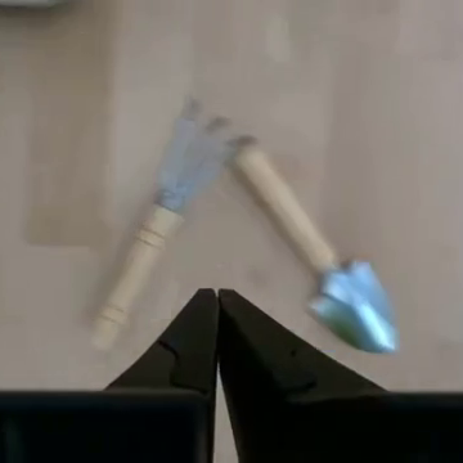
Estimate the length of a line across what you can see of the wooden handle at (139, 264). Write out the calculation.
Actual size: about 9.7 cm
Opposite edges: (95, 345), (169, 210)
Apparent size = sqrt((169 - 95)^2 + (345 - 210)^2) = 154 px
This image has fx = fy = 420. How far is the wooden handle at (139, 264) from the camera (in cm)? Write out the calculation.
Distance = focal length * actual size / apparent size = 420 * 9.7 / 154 = 26.5 cm
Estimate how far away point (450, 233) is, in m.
0.296
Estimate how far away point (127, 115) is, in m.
0.257
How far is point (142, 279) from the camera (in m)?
0.265
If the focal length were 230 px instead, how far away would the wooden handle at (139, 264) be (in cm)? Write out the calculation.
Distance = focal length * actual size / apparent size = 230 * 9.7 / 154 = 14.5 cm
